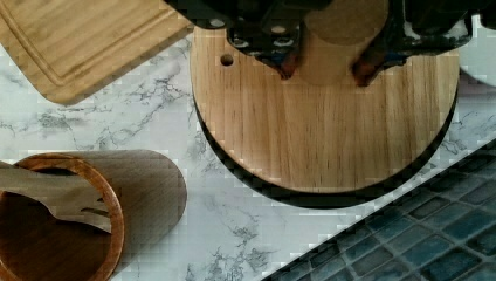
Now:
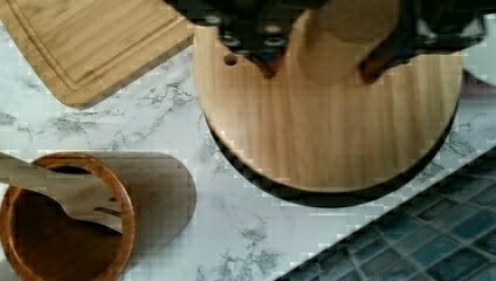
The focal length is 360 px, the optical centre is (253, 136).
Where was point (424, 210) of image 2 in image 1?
[415, 207]
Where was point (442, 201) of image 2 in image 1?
[433, 199]
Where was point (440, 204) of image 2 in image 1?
[431, 202]
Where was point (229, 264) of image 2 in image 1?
[220, 262]
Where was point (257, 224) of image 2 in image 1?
[249, 222]
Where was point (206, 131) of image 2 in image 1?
[197, 129]
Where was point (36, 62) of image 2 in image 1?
[19, 56]
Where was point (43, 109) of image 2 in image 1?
[27, 105]
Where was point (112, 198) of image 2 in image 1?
[100, 198]
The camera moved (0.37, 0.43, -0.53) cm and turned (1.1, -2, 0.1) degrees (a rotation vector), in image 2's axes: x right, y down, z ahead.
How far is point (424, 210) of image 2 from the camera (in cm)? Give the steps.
Same point in image 1: (415, 207)
Lens distortion: small
Corrected for the turn = (415, 207) rotated by (-1.1, 2, -0.1) degrees = (431, 215)
Parallax in x = 431 − 424 = 7 px, too small to triangulate
Depth ≈ 32.9 cm
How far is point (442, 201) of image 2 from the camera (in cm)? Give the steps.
Same point in image 1: (433, 199)
Lens distortion: small
Corrected for the turn = (433, 199) rotated by (-1.1, 2, -0.1) degrees = (450, 207)
Parallax in x = 450 − 442 = 8 px, too small to triangulate
Depth ≈ 32.5 cm
